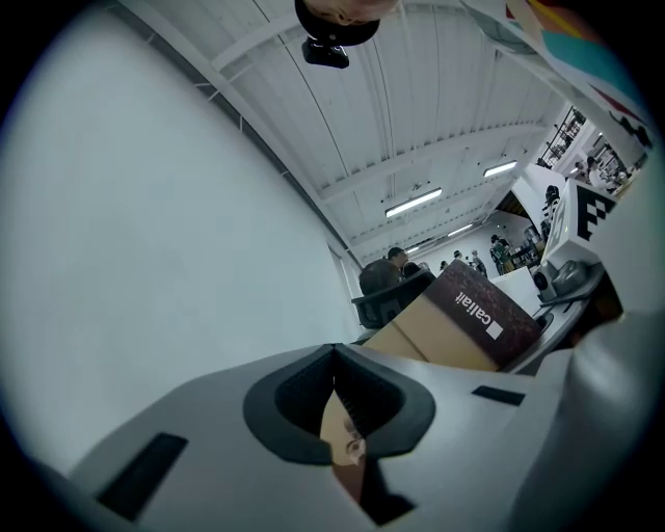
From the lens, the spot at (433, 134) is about 60.5 in away.
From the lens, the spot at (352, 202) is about 97.1 in away.
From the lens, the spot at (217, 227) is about 21.3 in away.
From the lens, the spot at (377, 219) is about 124.3 in away.
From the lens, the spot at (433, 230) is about 173.1 in away.
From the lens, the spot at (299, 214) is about 62.4 in away.
